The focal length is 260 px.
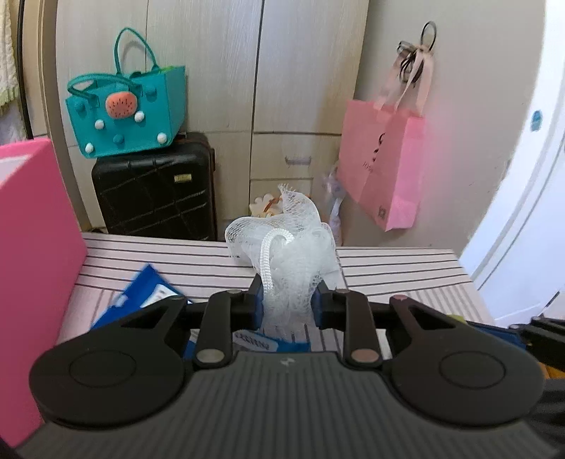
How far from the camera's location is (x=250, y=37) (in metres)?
0.65

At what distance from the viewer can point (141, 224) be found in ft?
2.29

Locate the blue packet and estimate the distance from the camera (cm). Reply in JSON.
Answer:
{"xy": [141, 292], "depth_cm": 16.0}

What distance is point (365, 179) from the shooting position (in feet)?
2.13

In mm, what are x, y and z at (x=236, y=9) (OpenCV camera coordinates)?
(-144, -613, 586)

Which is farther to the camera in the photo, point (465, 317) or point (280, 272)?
point (465, 317)

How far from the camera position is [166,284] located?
169 millimetres

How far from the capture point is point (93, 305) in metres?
0.15

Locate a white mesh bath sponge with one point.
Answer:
[297,254]

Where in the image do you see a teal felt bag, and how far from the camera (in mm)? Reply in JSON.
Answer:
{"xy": [126, 113], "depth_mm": 521}

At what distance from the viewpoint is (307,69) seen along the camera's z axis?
755mm

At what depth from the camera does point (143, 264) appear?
19.4 cm

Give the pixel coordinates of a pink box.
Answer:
(31, 247)

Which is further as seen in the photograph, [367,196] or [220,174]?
[220,174]

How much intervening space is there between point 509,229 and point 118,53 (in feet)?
3.62

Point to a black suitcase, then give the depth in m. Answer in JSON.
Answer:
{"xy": [155, 186], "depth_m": 0.648}

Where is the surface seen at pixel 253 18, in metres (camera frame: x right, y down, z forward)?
(-0.094, -0.594, 0.614)

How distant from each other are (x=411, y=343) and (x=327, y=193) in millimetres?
891

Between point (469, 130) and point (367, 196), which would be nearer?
point (469, 130)

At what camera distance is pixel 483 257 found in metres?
0.42

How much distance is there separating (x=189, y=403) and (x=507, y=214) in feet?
1.74

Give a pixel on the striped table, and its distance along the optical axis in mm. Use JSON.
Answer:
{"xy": [405, 272], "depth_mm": 229}

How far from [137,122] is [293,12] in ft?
1.83
